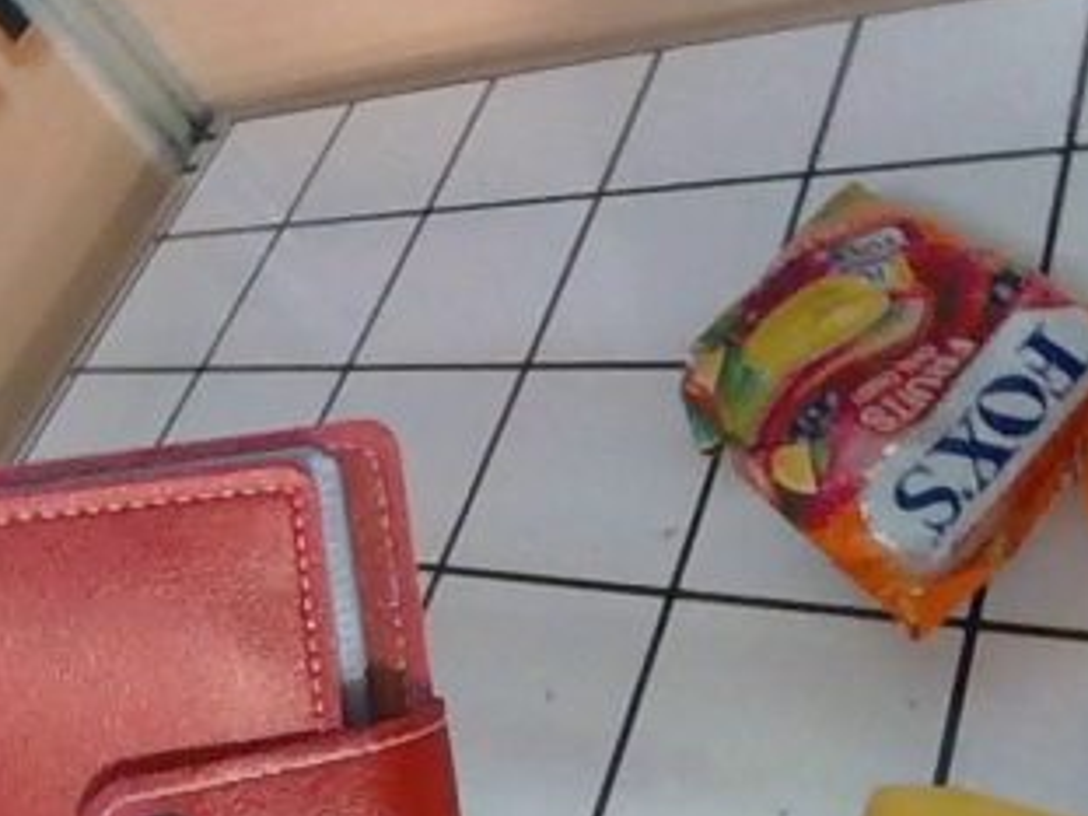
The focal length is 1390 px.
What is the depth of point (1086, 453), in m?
0.400
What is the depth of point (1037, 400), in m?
0.407
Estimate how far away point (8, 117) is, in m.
0.853
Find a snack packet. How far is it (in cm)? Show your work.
Location: (911, 383)
Opposite edges: (789, 519), (1016, 262)
Size in pixels = √((1016 − 789)² + (519 − 262)²) = 343 px
Physical size ≈ 11.3 cm
Distance from the camera = focal length × physical size / size in pixels = 1390 × 11.3 / 343 = 45.8 cm
